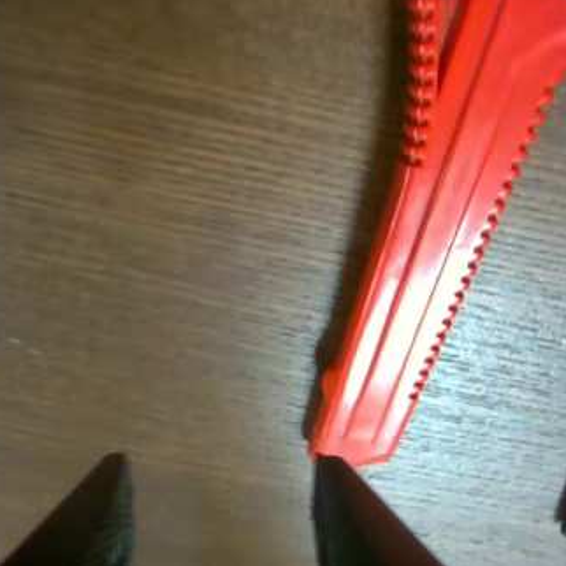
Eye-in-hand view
- Seen through the back of a slide of this image, which side holds the orange utility knife near [501, 9], right or left?
Options: left | right
- left
- Is 'go right' good advice for getting the gripper to the orange utility knife near [501, 9], judging by the camera view?
Options: no | yes
- yes
